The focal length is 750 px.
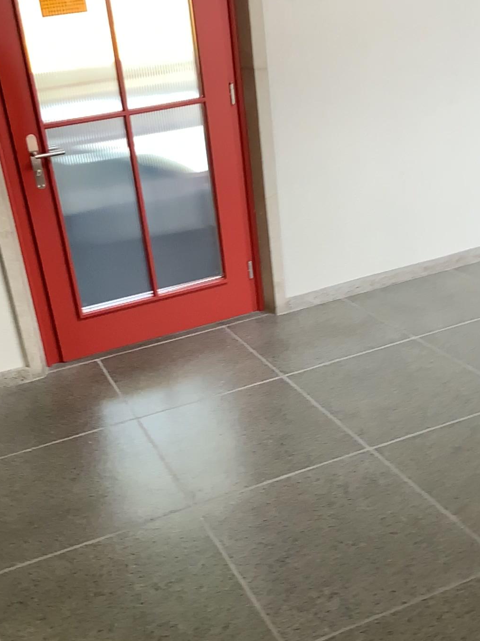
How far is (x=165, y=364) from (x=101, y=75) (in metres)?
1.32

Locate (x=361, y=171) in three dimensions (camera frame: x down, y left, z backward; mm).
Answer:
(-767, -626, -3956)

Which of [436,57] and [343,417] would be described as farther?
[436,57]

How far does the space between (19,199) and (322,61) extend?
5.18 feet

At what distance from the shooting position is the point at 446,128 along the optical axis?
4.08 m

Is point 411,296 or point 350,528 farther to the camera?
point 411,296

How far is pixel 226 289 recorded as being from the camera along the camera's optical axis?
391 centimetres

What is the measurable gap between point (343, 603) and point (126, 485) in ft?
3.06

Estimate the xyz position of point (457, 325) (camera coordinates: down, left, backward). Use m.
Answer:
(0.02, -1.02, -3.60)

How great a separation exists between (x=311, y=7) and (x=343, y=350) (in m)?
1.59

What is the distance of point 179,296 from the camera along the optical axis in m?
3.82

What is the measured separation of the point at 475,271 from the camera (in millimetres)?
4230

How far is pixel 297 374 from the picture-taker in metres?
3.31

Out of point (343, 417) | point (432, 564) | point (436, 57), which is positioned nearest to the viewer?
point (432, 564)

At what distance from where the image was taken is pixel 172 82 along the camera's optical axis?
3.47m

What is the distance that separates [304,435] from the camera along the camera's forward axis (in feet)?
9.35

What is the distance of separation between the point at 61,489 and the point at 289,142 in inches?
79.4

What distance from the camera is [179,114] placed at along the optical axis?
11.6ft

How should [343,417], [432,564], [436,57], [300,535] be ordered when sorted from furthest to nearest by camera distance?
[436,57]
[343,417]
[300,535]
[432,564]

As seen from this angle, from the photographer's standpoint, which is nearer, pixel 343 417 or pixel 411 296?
pixel 343 417

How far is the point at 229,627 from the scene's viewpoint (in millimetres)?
1976

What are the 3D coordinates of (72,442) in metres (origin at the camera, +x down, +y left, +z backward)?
(0.48, 0.66, -2.94)

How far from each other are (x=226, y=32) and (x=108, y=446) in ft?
6.44
